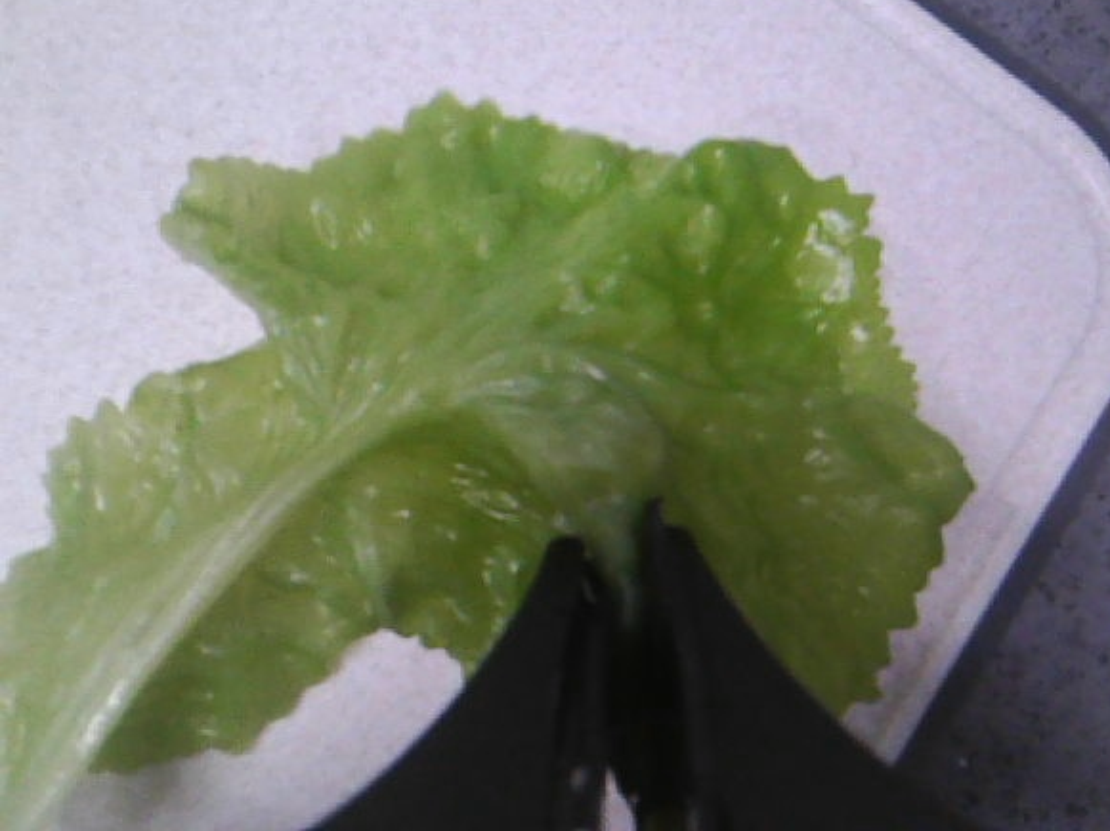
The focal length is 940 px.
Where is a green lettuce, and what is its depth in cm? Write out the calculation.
Position in the image: (537, 329)
Edges: (49, 490), (905, 363)
Size in the image = √((905 − 49)² + (490 − 363)²) = 865 px
Real size ≈ 13.9 cm
Distance = focal length × real size / size in the image = 940 × 13.9 / 865 = 15.1 cm
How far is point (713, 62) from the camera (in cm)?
18.5
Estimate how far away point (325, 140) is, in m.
0.17
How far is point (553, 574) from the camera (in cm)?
10.2
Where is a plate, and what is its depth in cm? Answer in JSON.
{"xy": [167, 39], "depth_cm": 16.7}
